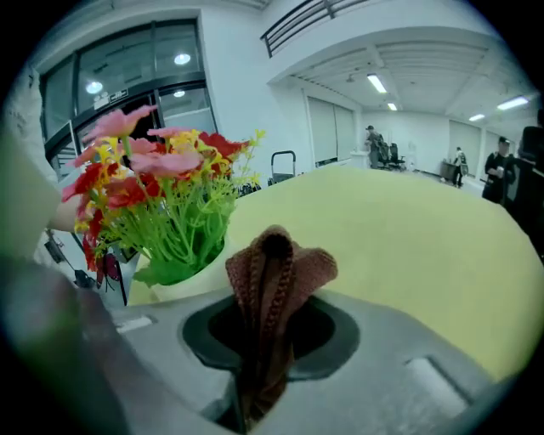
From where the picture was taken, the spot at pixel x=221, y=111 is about 1.78 meters away.
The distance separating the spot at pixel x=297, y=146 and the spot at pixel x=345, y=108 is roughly 3.59 meters.
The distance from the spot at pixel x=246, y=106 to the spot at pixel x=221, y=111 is 0.50 meters.
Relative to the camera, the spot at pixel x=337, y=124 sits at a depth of 3.82 meters.
